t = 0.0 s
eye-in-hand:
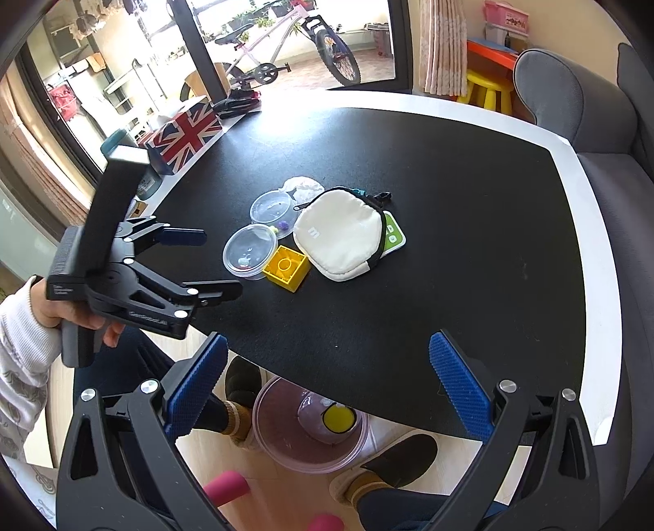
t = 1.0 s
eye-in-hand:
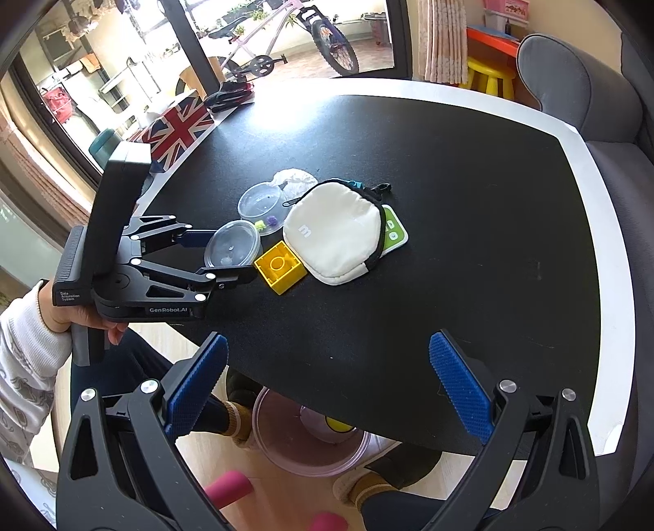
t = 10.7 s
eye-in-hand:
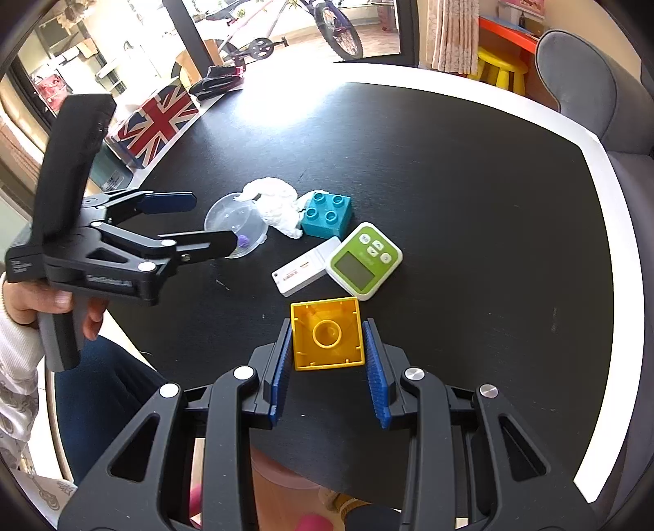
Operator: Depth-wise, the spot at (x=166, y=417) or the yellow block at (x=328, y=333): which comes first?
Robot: The spot at (x=166, y=417).
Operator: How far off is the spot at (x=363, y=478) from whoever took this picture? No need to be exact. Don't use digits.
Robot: Five inches.
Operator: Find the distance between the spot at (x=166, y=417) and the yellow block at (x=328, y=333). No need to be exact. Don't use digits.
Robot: Three inches.
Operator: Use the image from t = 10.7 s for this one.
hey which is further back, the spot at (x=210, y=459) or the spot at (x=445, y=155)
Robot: The spot at (x=445, y=155).
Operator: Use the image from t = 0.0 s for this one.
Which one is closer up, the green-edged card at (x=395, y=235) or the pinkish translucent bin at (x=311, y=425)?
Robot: The green-edged card.
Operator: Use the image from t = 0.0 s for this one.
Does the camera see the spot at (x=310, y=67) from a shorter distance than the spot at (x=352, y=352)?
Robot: No.
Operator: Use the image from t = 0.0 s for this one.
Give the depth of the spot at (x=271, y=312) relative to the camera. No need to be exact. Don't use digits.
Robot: Nine inches.
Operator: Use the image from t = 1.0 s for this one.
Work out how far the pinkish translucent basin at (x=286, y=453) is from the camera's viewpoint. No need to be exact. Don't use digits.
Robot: Fifteen inches.
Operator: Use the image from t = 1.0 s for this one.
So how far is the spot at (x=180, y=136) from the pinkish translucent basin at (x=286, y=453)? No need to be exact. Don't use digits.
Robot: Twenty-six inches.
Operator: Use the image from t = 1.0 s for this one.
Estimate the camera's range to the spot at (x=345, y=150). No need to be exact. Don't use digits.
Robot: Twelve inches.
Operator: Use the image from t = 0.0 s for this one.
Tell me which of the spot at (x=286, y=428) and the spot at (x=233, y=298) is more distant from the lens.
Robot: The spot at (x=286, y=428).
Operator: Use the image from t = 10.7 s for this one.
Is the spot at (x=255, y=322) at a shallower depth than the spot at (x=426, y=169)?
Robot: Yes.
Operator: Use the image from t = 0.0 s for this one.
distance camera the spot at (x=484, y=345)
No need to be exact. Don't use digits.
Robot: Seven inches.
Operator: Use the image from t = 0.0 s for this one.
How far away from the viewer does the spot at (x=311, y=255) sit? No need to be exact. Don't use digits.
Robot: Nine inches.
